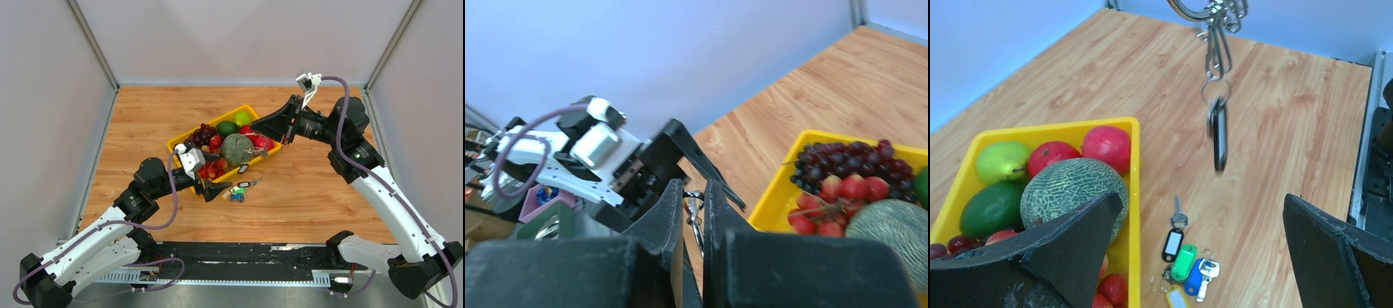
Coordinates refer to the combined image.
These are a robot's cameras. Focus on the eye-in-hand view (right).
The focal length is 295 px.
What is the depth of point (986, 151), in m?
0.403
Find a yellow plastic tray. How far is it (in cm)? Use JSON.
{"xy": [1134, 170], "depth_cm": 39.4}
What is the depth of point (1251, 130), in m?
0.523
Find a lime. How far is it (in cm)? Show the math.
Pixel: (1001, 160)
Endpoints: (975, 163), (1027, 163)
Span in the image = 1027 − 975 = 52 px
Real span ≈ 7.0 cm
Depth = focal length × real span ÷ span in the image = 295 × 7.0 ÷ 52 = 39.7 cm
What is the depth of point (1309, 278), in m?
0.113
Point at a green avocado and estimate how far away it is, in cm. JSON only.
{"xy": [991, 207], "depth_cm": 36.5}
